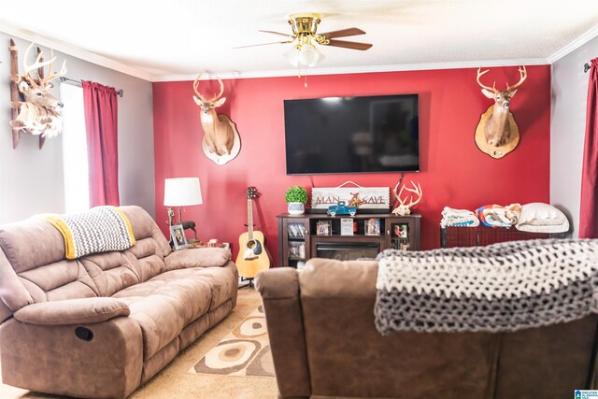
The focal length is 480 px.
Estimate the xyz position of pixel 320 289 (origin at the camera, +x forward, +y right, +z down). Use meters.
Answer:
(1.83, 0.08, 0.34)

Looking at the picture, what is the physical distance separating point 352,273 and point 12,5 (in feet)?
9.80

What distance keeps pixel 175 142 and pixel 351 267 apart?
441 cm

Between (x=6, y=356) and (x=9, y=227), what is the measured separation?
74 centimetres

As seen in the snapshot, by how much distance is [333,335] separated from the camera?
6.22 ft

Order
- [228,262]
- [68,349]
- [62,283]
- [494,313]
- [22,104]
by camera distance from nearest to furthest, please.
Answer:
[494,313]
[68,349]
[62,283]
[22,104]
[228,262]

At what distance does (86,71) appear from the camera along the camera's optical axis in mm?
4609

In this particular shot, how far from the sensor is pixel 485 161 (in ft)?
17.4

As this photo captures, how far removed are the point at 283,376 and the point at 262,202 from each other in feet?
12.5

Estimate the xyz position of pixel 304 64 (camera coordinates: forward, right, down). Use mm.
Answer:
(3609, 39, -1016)

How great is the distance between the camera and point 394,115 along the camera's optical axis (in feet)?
17.5

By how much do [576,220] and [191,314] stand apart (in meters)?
3.65

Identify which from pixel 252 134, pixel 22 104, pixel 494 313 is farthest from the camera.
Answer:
pixel 252 134

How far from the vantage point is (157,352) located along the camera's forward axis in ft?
9.68

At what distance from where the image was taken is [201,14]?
3516 mm

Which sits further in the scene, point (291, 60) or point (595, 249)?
point (291, 60)

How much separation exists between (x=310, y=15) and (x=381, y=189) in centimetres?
243

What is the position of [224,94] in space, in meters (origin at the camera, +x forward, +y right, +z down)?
(5.69, -0.88, -1.24)

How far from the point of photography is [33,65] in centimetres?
358

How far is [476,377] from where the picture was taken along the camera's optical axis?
1.89 m

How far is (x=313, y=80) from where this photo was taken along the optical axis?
5555 millimetres

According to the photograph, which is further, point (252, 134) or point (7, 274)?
point (252, 134)
